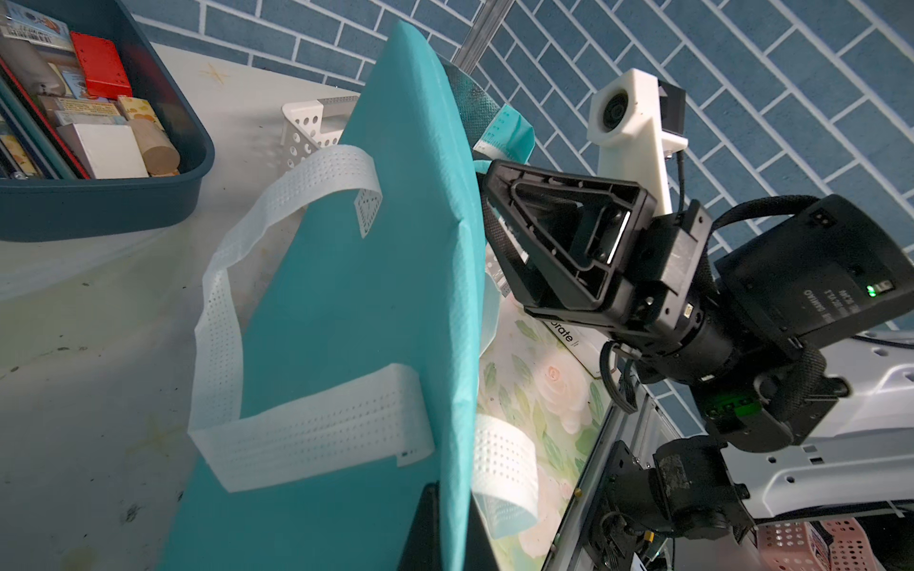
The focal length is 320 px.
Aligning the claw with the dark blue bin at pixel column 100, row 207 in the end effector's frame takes 9.7 inches left and 1.8 inches up.
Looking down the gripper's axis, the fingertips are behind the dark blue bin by 6.7 inches.
